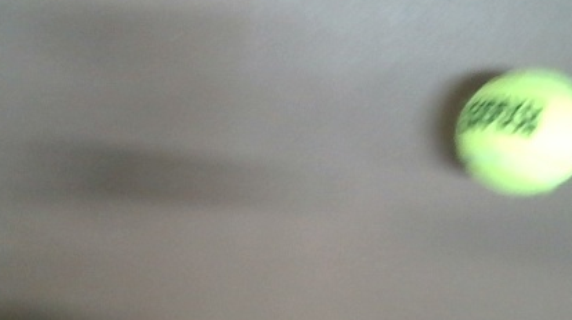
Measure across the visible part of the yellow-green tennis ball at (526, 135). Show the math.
Real size ≈ 6.9 cm
Edges: (526, 69), (526, 195)
Size in the image = 195 − 69 = 126 px
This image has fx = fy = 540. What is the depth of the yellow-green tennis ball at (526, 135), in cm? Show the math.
Depth = focal length × real size / size in the image = 540 × 6.9 / 126 = 29.6 cm
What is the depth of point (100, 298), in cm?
36.4
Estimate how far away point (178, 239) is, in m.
0.353
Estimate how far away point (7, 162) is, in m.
0.339
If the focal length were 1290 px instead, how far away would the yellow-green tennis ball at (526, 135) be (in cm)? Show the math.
Depth = focal length × real size / size in the image = 1290 × 6.9 / 126 = 70.6 cm
